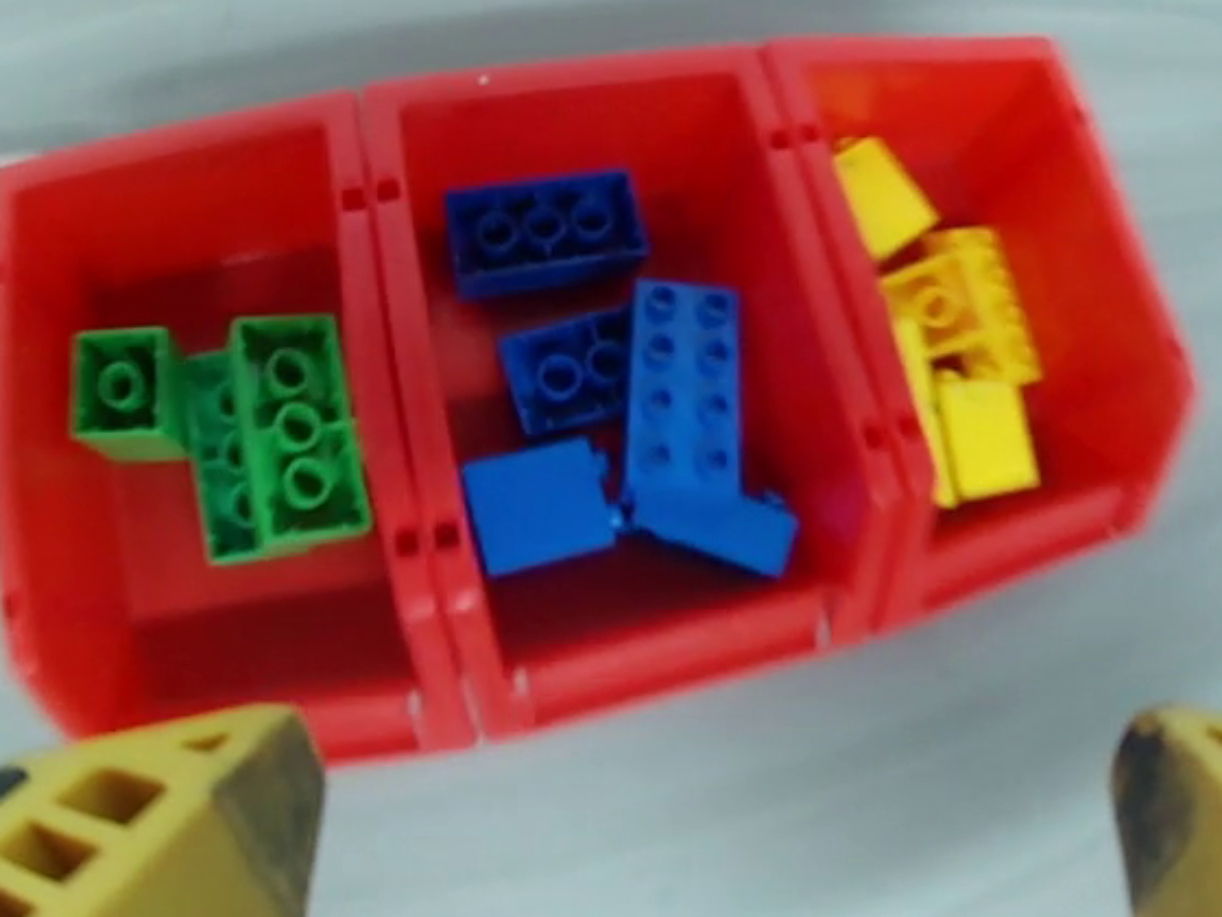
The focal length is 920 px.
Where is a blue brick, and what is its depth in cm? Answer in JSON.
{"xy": [568, 228], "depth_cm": 29.6}
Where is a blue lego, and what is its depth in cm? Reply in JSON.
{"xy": [537, 505], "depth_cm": 25.4}
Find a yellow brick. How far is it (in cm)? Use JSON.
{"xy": [889, 210], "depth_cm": 31.3}
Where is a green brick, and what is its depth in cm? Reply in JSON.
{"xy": [125, 413], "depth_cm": 22.5}
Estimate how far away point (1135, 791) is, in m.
0.086
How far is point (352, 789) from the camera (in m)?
0.245
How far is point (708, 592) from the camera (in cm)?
28.8
